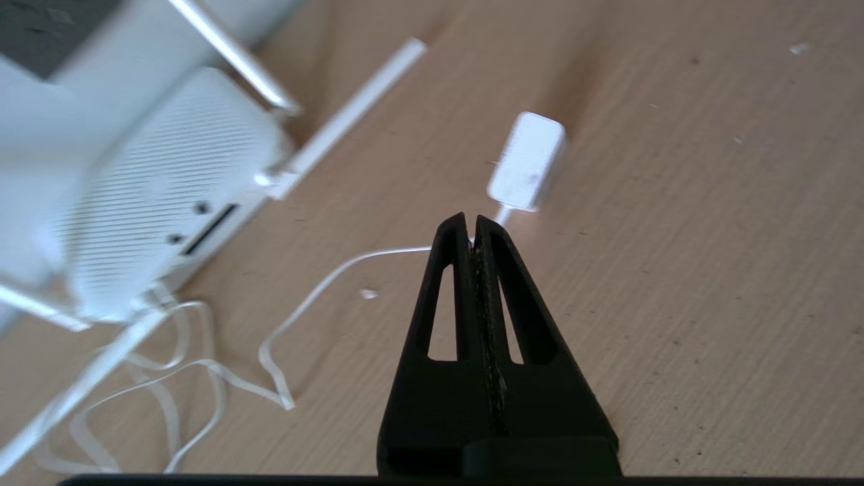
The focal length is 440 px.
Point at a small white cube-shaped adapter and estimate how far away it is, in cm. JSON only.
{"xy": [526, 184], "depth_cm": 29.5}
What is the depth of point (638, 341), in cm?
27.6
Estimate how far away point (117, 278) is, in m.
0.365
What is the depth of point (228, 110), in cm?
38.4
